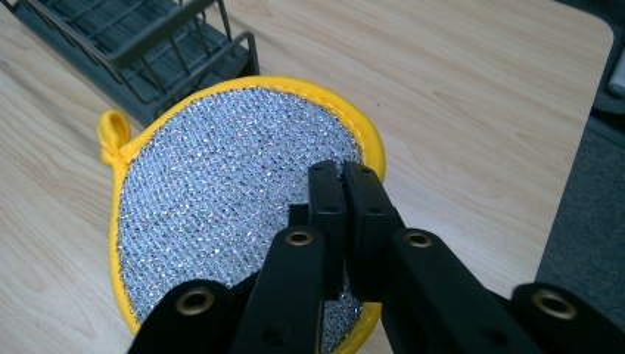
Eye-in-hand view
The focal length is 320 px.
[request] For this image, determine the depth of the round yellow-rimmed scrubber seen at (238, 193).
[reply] The camera is separated from the round yellow-rimmed scrubber seen at (238, 193) by 126 mm.
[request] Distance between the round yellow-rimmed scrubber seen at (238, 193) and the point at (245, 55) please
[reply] The 3D distance between the round yellow-rimmed scrubber seen at (238, 193) and the point at (245, 55) comes to 154 mm.
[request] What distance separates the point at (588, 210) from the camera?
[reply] In camera coordinates, the point at (588, 210) has a depth of 933 mm.
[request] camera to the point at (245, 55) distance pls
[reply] Relative to the camera, the point at (245, 55) sits at a depth of 242 mm.
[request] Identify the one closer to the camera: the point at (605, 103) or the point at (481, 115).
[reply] Weighing the point at (605, 103) against the point at (481, 115) for camera distance, the nearer is the point at (481, 115).
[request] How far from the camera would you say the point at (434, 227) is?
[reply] The distance from the camera to the point at (434, 227) comes out to 232 mm.
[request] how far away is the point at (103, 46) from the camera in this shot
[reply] The point at (103, 46) is at a depth of 242 mm.
